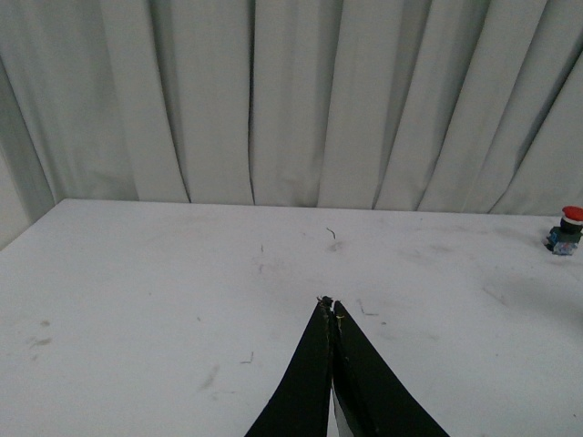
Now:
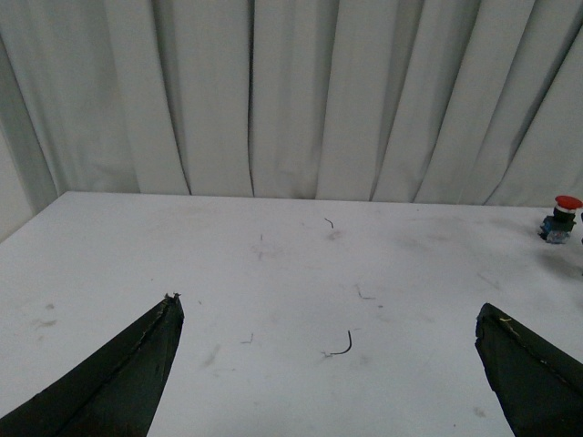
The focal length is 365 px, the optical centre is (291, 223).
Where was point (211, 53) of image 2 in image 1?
[211, 60]
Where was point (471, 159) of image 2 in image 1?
[476, 168]
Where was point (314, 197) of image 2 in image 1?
[316, 205]
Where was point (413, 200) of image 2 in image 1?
[416, 208]
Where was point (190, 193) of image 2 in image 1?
[190, 201]
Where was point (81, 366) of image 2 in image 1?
on the gripper
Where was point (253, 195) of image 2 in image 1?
[254, 203]
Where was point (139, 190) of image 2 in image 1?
[138, 198]
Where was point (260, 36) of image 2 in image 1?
[260, 44]
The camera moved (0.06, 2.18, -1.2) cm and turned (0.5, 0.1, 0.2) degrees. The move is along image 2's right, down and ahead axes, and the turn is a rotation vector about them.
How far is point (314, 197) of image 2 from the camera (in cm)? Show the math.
In image 1: (316, 205)
Lens distortion: small
Corrected for the turn = (316, 205) rotated by (-0.5, -0.1, -0.2) degrees = (315, 208)
Parallax in y = 208 - 197 = 11 px
Pixels from centre = 208 - 223 = -15 px
Depth = (focal length * move down - pixels from centre * move ahead) / parallax = (365 * 2.18 - (-15) * (-1.2)) / 11 = (795.7 - 18) / 11 = 777.7 / 11 = 70.7 cm
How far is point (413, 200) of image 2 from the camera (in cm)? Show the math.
In image 1: (416, 208)
Lens distortion: small
Corrected for the turn = (416, 208) rotated by (-0.5, -0.1, -0.2) degrees = (415, 211)
Parallax in y = 211 - 200 = 11 px
Pixels from centre = 211 - 223 = -12 px
Depth = (focal length * move down - pixels from centre * move ahead) / parallax = (365 * 2.18 - (-12) * (-1.2)) / 11 = (795.7 - 14.4) / 11 = 781.3 / 11 = 71.0 cm
